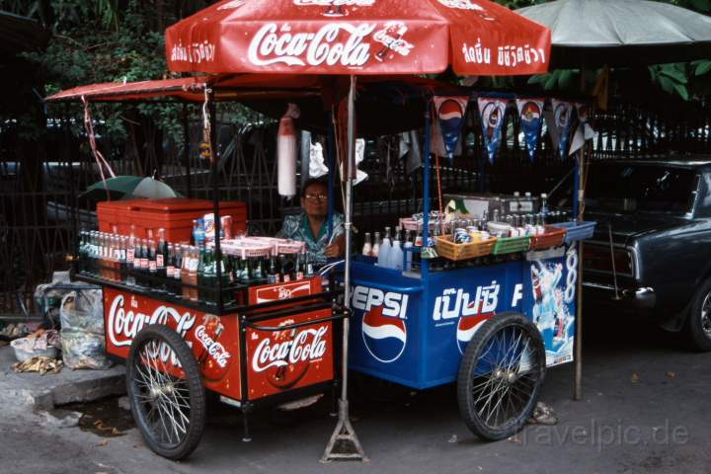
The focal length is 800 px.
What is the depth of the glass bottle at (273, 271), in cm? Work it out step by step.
Opposite edges: (273, 255), (273, 284)
Physical size ≈ 16.6 cm
Size in pixels = 284 − 255 = 29 px
Depth = focal length × physical size / size in pixels = 800 × 16.6 / 29 = 457.9 cm
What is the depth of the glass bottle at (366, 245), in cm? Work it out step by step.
Opposite edges: (367, 232), (366, 256)
Physical size ≈ 15.9 cm
Size in pixels = √((367 − 366)² + (256 − 232)²) = 24 px
Depth = focal length × physical size / size in pixels = 800 × 15.9 / 24 = 530.0 cm
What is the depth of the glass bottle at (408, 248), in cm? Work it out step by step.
Opposite edges: (408, 229), (408, 271)
Physical size ≈ 25.3 cm
Size in pixels = 271 − 229 = 42 px
Depth = focal length × physical size / size in pixels = 800 × 25.3 / 42 = 481.9 cm
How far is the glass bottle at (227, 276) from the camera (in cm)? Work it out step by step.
Opposite edges: (226, 255), (229, 305)
Physical size ≈ 27.3 cm
Size in pixels = √((229 − 226)² + (305 − 255)²) = 50 px
Depth = focal length × physical size / size in pixels = 800 × 27.3 / 50 = 436.8 cm
